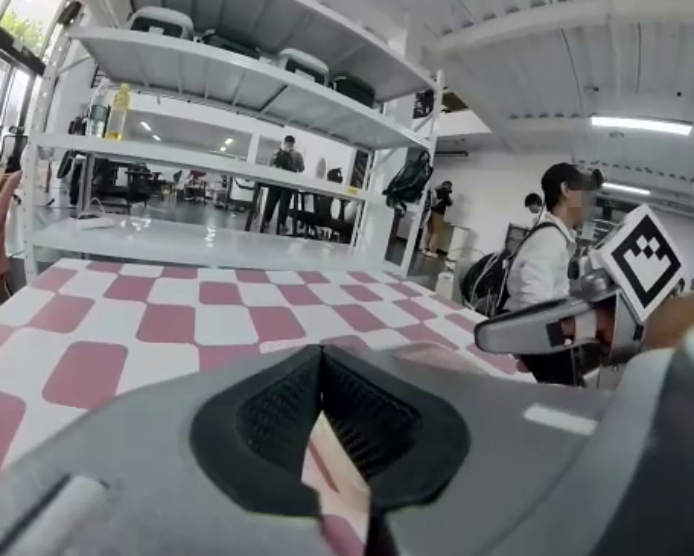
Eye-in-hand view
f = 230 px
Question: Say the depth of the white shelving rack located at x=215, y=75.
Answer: Approx. 675 mm

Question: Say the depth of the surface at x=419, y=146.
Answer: Approx. 1305 mm

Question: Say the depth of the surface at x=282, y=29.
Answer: Approx. 751 mm

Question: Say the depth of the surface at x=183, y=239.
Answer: Approx. 903 mm

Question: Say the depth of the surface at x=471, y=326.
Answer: Approx. 418 mm

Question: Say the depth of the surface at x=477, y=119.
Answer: Approx. 3368 mm

